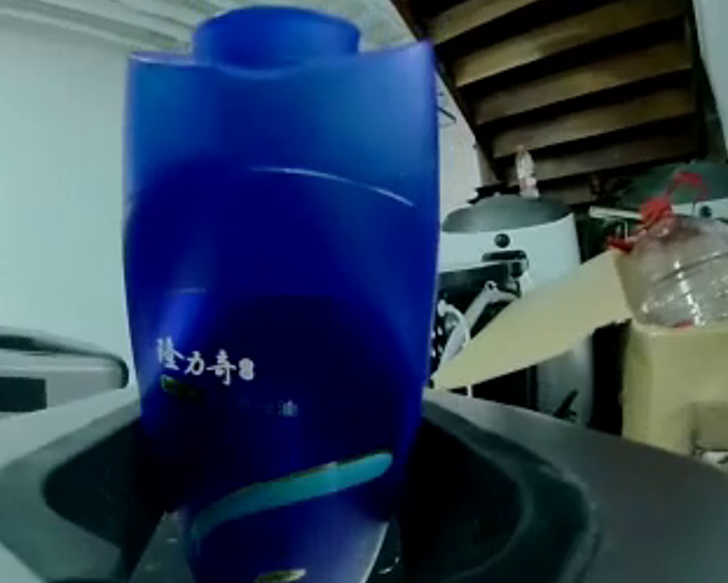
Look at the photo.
From where the picture was taken, the blue bottle at <277, 321> is about 5.1 cm away.
Of pixel <555, 331> and pixel <513, 225>, the one sitting further away is pixel <513, 225>.
The range from the camera to pixel <10, 62> is 102.4 cm.
The camera sees pixel <43, 22> at a depth of 104.3 cm.
The distance between the lens and pixel <59, 31> is 118.3 cm.
